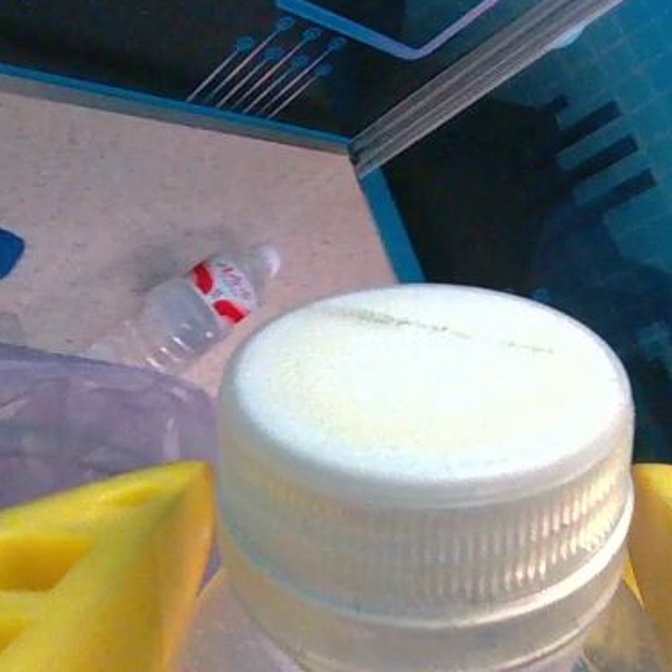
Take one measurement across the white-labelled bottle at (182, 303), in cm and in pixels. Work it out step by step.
Real size ≈ 5.9 cm
Endpoints: (163, 282), (218, 343)
Apparent size = √((218 - 163)² + (343 - 282)²) = 82 px
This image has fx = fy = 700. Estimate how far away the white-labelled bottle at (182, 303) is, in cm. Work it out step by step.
Depth = focal length · real size / apparent size = 700 · 5.9 / 82 = 50.4 cm
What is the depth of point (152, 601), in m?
0.075
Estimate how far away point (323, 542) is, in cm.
6.4
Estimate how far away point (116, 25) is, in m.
0.565
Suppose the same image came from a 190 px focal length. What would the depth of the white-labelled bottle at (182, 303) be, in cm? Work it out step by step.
Depth = focal length · real size / apparent size = 190 · 5.9 / 82 = 13.7 cm
